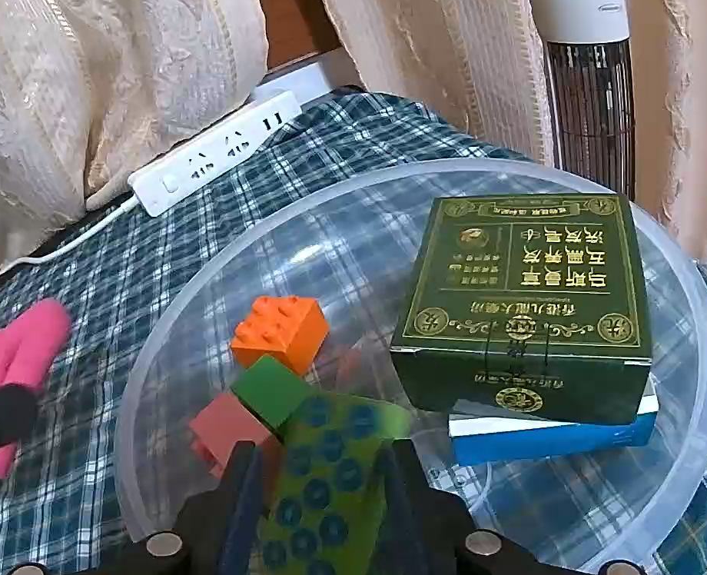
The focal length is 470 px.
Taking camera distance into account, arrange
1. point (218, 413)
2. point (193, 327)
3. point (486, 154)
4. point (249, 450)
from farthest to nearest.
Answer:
point (486, 154) > point (193, 327) > point (218, 413) > point (249, 450)

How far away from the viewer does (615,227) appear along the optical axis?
121 mm

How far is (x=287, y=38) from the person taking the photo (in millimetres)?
505

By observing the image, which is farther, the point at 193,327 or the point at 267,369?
the point at 193,327

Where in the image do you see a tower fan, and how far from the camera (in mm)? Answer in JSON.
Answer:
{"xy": [586, 68], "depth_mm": 452}

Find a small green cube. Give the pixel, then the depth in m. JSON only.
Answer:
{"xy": [271, 390], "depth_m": 0.156}

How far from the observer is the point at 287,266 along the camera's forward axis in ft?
0.853

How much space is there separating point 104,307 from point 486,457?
29.4 cm

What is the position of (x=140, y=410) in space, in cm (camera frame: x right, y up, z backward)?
(-8.6, -4.8, -17.3)

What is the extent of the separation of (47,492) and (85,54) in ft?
1.405

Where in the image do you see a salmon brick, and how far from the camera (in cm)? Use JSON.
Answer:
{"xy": [221, 429], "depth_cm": 15.0}

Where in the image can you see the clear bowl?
(702, 329)

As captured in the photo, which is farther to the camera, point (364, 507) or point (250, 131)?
point (250, 131)

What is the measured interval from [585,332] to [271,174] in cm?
33.5

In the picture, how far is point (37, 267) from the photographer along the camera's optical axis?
0.466 metres

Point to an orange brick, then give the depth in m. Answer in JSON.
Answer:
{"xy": [280, 329], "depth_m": 0.198}

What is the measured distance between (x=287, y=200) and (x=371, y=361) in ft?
0.600

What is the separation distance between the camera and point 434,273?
0.434ft

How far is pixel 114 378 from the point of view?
0.245m

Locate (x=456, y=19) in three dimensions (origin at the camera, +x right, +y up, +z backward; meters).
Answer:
(0.109, 0.279, -0.428)

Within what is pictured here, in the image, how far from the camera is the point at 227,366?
0.223 metres

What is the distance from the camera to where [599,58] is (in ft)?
1.441
